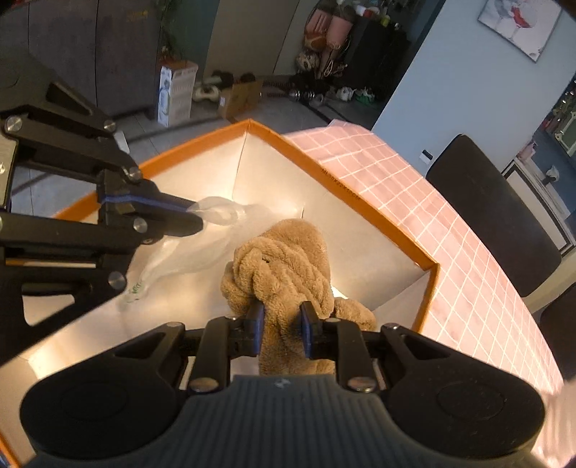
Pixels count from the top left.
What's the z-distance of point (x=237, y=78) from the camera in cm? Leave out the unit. 198.8
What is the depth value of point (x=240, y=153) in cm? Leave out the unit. 26.2
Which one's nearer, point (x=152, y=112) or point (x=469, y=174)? point (x=469, y=174)
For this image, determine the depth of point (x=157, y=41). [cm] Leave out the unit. 106.6
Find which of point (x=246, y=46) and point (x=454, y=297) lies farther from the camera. point (x=246, y=46)
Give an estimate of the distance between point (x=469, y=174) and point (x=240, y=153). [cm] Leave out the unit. 51.7
